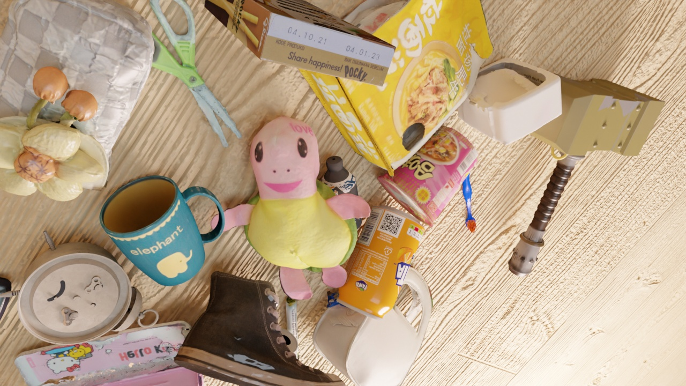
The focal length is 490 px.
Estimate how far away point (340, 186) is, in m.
0.606
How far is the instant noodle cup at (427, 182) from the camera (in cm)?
65.0
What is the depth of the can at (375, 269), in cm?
66.5
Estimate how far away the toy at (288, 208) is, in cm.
58.5
